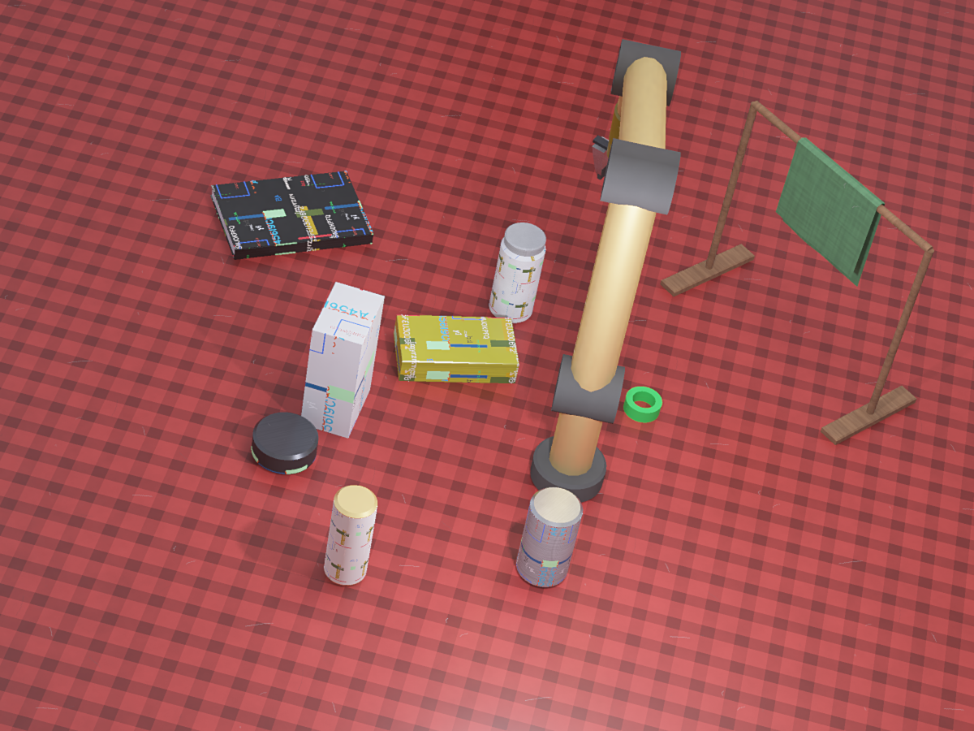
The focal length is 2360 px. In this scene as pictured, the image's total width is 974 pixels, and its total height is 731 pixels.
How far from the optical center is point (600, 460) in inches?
121.41

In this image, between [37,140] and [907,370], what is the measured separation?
4.260 feet

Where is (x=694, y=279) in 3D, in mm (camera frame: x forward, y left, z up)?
(3400, -299, 124)

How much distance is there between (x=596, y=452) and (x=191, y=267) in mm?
638

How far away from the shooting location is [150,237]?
10.878 ft

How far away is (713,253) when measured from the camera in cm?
339.9

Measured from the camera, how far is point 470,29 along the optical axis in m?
3.770

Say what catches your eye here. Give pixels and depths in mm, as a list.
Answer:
- jar [518, 272]: 3224 mm

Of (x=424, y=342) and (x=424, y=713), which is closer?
(x=424, y=713)

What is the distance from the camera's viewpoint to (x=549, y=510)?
2.890 metres

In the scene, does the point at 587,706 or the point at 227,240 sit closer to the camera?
the point at 587,706

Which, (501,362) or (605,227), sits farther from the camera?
(501,362)

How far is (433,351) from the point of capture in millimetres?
3180

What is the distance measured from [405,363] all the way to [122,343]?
1.246 ft

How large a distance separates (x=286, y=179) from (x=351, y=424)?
1.616 ft

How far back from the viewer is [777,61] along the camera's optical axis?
382.9 centimetres

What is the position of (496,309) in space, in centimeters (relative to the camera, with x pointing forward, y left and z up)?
(328.5, -1.3, 7.9)

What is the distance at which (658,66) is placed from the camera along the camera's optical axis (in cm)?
308.6
